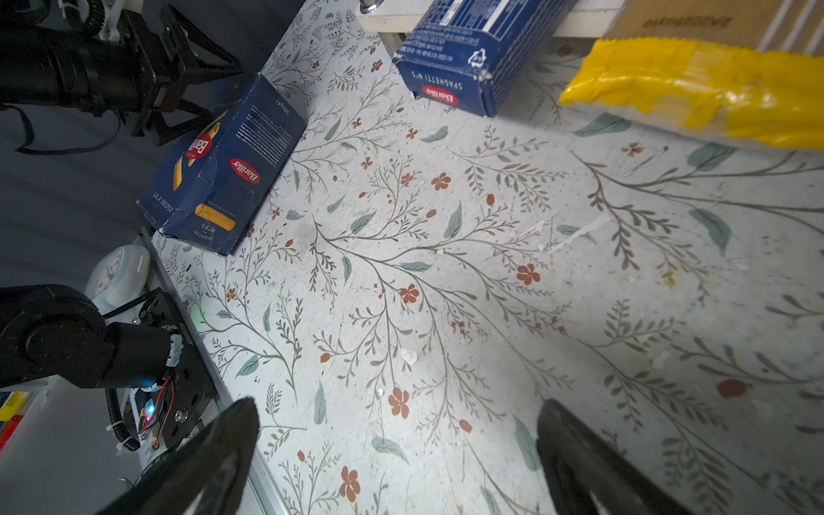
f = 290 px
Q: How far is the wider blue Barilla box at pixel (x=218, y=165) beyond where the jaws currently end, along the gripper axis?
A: approx. 25 cm
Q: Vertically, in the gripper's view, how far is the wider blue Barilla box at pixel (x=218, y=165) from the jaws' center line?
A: 3 cm up
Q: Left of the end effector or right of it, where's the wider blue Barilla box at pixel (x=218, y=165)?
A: left
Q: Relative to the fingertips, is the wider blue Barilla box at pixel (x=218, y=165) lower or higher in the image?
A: higher
